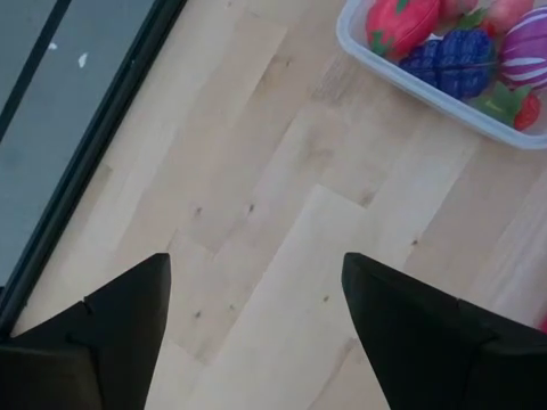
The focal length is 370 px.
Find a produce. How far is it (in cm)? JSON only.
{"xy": [452, 62], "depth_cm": 25.6}
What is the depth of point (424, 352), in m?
0.069
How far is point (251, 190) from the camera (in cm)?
34.0
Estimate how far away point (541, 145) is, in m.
0.232
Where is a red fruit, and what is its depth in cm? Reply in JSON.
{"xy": [401, 22], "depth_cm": 26.8}
